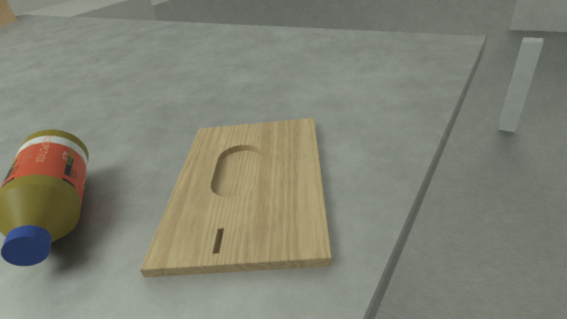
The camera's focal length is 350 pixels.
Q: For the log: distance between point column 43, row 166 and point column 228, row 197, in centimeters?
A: 16.4
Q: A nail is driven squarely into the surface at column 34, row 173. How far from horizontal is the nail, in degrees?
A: 74
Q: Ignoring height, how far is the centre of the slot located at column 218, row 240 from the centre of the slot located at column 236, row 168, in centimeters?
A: 9.7
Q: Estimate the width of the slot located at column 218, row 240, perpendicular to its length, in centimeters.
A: 0.6
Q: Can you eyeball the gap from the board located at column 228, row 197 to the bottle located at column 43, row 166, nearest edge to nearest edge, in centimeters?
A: 7.3
